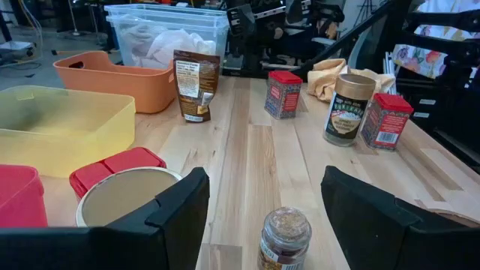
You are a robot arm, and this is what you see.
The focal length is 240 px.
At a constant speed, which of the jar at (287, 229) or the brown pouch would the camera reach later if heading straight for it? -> The brown pouch.
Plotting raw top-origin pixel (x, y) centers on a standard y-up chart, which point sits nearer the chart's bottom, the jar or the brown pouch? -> The brown pouch.
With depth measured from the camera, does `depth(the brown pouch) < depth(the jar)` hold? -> No.
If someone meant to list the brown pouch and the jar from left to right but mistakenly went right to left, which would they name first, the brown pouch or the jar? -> The jar.
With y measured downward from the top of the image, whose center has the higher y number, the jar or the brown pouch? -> The jar.
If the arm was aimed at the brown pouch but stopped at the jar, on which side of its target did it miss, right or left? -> Right.
